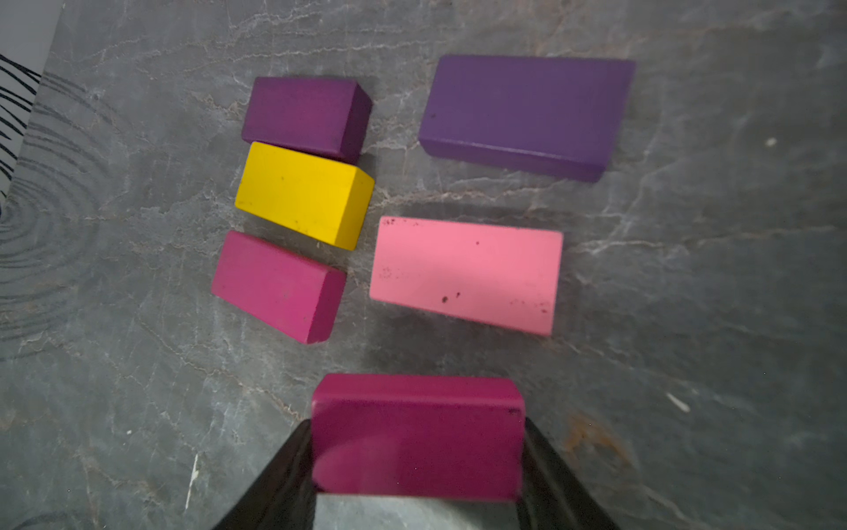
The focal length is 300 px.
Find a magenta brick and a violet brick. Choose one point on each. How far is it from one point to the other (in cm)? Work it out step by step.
Magenta brick: pixel (277, 284), depth ≈ 12.3 cm
Violet brick: pixel (527, 110), depth ≈ 9.2 cm
Gap across the image ≈ 10.6 cm
Depth gap = 12.3 − 9.2 = 3.1 cm
Total distance = √(gap across the image² + depth gap²) = √(10.6² + 3.1²) = 11.0 cm
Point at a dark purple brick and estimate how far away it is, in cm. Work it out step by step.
Location: (306, 117)
Edges: (300, 151), (316, 77)
Size in the image = √((316 − 300)² + (151 − 77)²) = 76 px
Real size ≈ 3.0 cm
Distance = focal length × real size ÷ size in the image = 300 × 3.0 ÷ 76 = 11.8 cm
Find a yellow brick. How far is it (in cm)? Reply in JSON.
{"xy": [302, 193], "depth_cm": 12.3}
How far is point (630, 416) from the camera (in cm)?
8.7
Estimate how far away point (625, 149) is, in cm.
9.4
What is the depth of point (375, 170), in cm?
12.8
